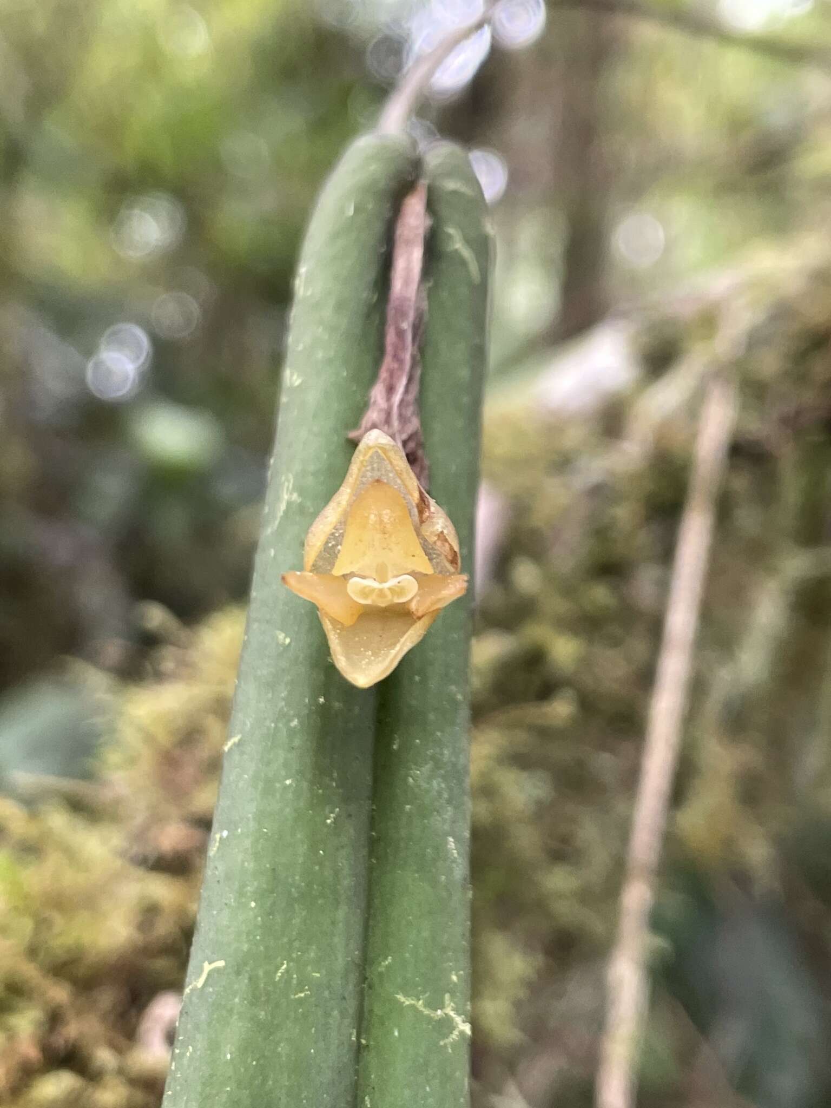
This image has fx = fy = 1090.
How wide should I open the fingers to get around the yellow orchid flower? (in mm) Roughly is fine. 8
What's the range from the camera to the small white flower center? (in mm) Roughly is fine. 44
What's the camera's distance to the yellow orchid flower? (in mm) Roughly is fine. 45
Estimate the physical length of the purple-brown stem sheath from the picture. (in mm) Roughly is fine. 15
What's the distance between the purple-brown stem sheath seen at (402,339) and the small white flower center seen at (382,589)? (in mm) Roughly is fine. 16
